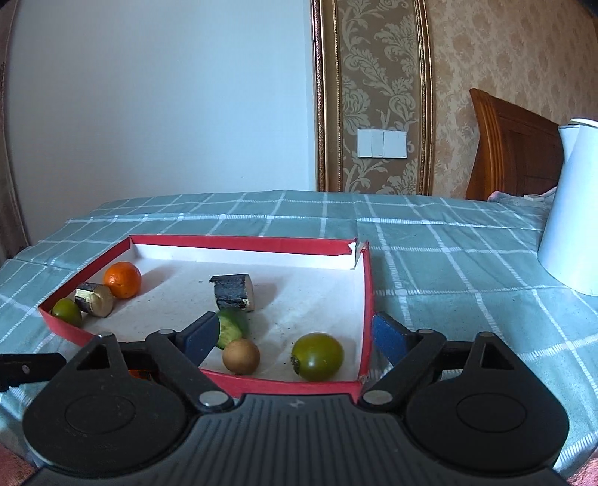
**which one closer to camera, the point at (226, 312) or the point at (184, 31)?**
The point at (226, 312) sits closer.

**How far away does the point at (87, 356) sit from the point where this was shot, in metres?**
It's 0.065 metres away.

**Quick one: depth of the point at (132, 168), in metres?**
I'd estimate 0.807 metres.

**What's the depth of the point at (443, 217) in this frame, in metres?**
Estimated at 0.463 metres.

**Give me the range from the camera to the point at (111, 321). (in metres)**
Its depth is about 0.232 metres.

**Measure the straight-line distance from the point at (443, 217) to the point at (132, 168). (in metres)**
About 0.921 metres apart.

**Calculate the distance from the point at (111, 321) to the point at (184, 31). (in metres)**
Close to 0.889 metres.

**From this vantage point, how far off is the point at (142, 244), in metres?**
It's 0.352 metres away.

